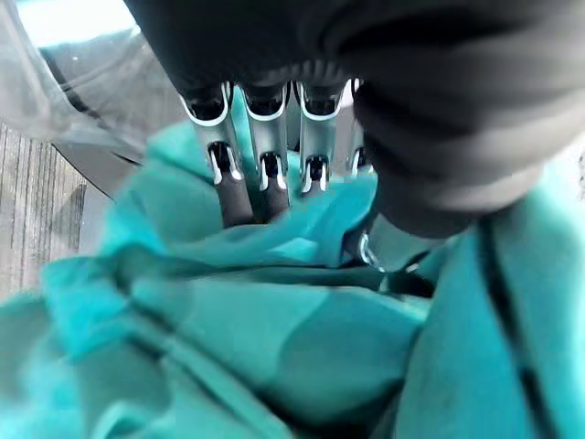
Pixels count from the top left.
Q1. camera to the point at (456, 353) distance pls
I need it in millimeters. Roughly is fine. Tell me briefly.
A1. I'd say 83 mm.

Q2. How far are the point at (100, 36) and the point at (409, 182) from each other? I need it in millimeters. Roughly is fine. Tell me briefly.
A2. 302 mm

Q3. Compare the depth of the point at (529, 331) and the point at (100, 36). Which is farther? Tell me briefly.
A3. I'd go with the point at (100, 36).

Q4. camera to the point at (409, 182) distance pls
I need it in millimeters. Roughly is fine. Tell me briefly.
A4. Its depth is about 64 mm.

Q5. how about the point at (60, 69), is it farther than 100 mm from the camera
A5. Yes

Q6. The point at (249, 105): more than 52 mm from the lens or not?
A6. Yes

